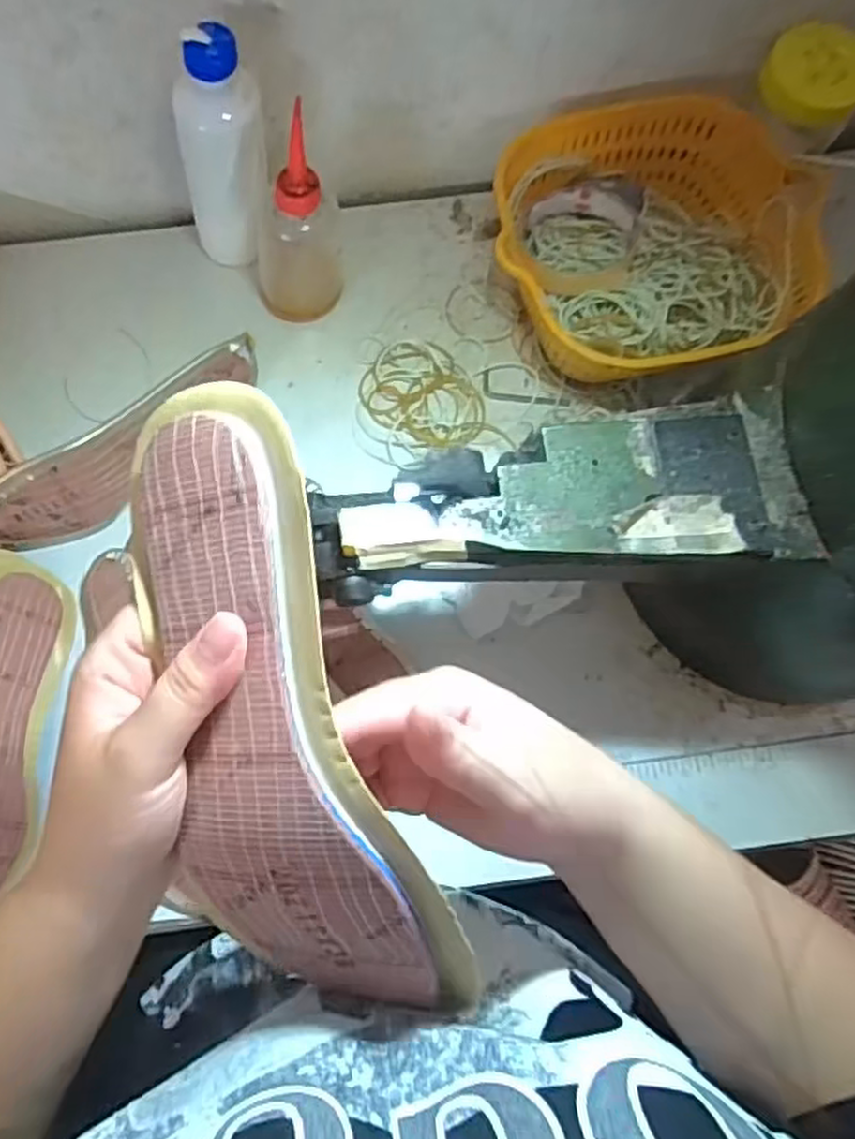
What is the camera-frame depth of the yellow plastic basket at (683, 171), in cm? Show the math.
Edges: (492, 249), (827, 249)
True span parallel to the image plane ~ 24.6 cm
Span in the image = 827 - 492 = 335 px
Focal length ~ 740 px
Distance from the camera = focal length * true span / span in the image = 740 * 24.6 / 335 = 54.3 cm
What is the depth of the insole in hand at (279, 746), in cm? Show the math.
Edges: (178, 393), (391, 1004)
True span parallel to the image plane ~ 23.5 cm
Span in the image = sqrt((391 - 178)**2 + (1004 - 393)**2) = 647 px
Distance from the camera = focal length * true span / span in the image = 740 * 23.5 / 647 = 26.9 cm
